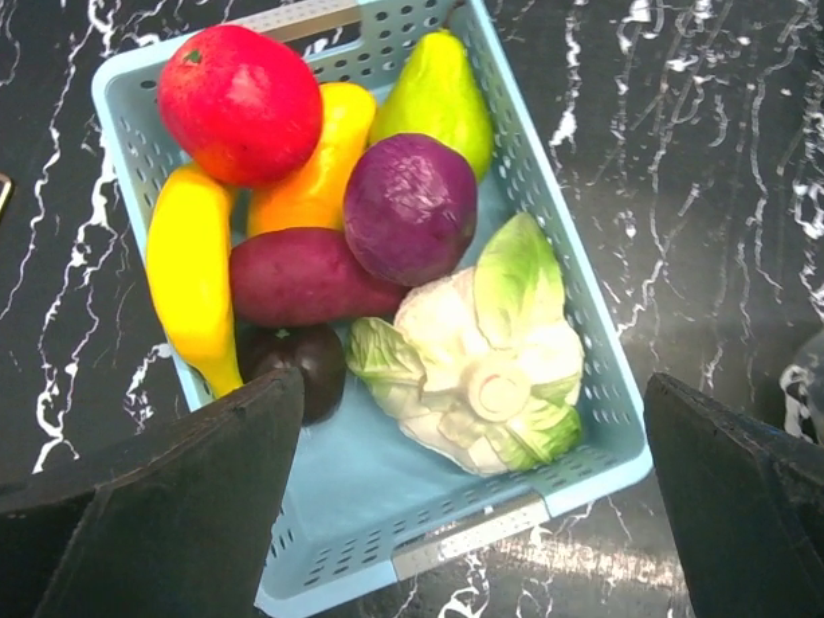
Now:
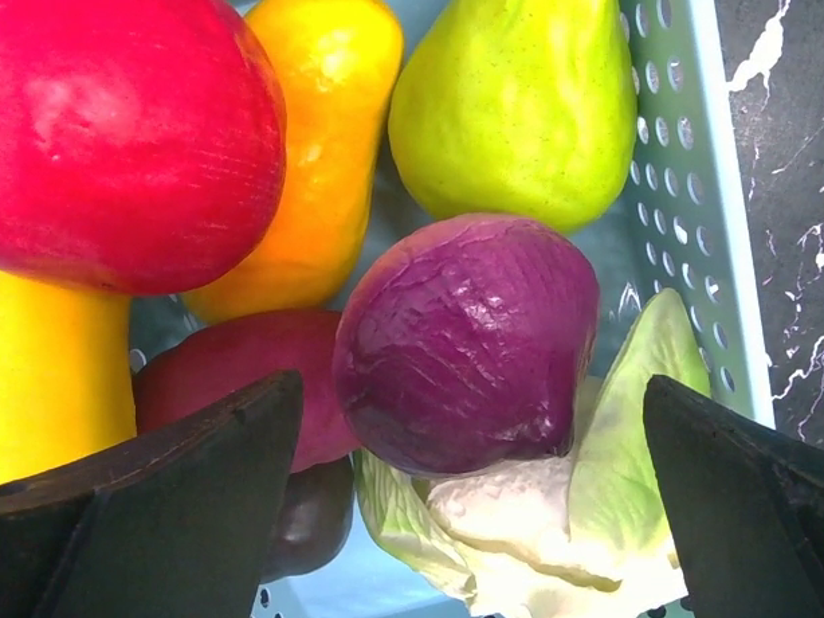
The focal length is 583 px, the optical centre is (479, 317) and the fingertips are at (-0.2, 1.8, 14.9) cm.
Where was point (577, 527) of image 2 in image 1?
[481, 310]
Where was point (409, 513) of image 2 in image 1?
[383, 347]
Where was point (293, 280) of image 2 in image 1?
[315, 211]
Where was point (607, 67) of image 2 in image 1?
[467, 90]
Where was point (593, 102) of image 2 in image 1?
[462, 104]
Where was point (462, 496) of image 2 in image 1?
[413, 309]
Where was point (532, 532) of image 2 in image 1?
[455, 323]
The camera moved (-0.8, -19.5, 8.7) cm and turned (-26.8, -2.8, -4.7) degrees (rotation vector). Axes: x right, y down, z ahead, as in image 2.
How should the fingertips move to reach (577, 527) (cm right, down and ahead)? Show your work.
In image 1: (481, 310)
Lens distortion: small
With the camera's turn undone = (481, 310) rotated by (26.8, 2.8, 4.7) degrees = (525, 15)
Disparity in y = 15 − 527 = -512 px
Pixels from centre = 15 − 317 = -302 px
Depth = (focal length × move down − pixels from centre × move ahead) / disparity = (583 × (-19.5) − (-302) × 8.7) / (-512) = (-11368.5 − (-2627.4)) / (-512) = -8741.1 / (-512) = 17.1 cm
Right of the camera = (x − centre x) × depth / focal length = (577 − 479) × 17.1 / 583 = 2.9 cm
Down from the camera = (y − centre y) × depth / focal length = (527 − 317) × 17.1 / 583 = 6.2 cm
From the fingertips = (right, down, depth) − fingertips = (2.9, 6.2, 17.1) − (-0.2, 1.8, 14.9) = (3.1, 4.4, 2.2) cm
Between the fingers? no
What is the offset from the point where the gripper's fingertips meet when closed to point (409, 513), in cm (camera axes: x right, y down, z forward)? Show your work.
In image 1: (383, 347)
Lens distortion: small
With the camera's turn undone = (383, 347) rotated by (26.8, 2.8, 4.7) degrees = (415, 52)
Disparity in y = 52 − 513 = -461 px
Pixels from centre = 52 − 317 = -265 px
Depth = (focal length × move down − pixels from centre × move ahead) / disparity = (583 × (-19.5) − (-265) × 8.7) / (-461) = (-11368.5 − (-2305.5)) / (-461) = -9063 / (-461) = 19.7 cm
Right of the camera = (x − centre x) × depth / focal length = (409 − 479) × 19.7 / 583 = -2.4 cm
Down from the camera = (y − centre y) × depth / focal length = (513 − 317) × 19.7 / 583 = 6.6 cm
From the fingertips = (right, down, depth) − fingertips = (-2.4, 6.6, 19.7) − (-0.2, 1.8, 14.9) = (-2.2, 4.8, 4.8) cm
Between the fingers? no
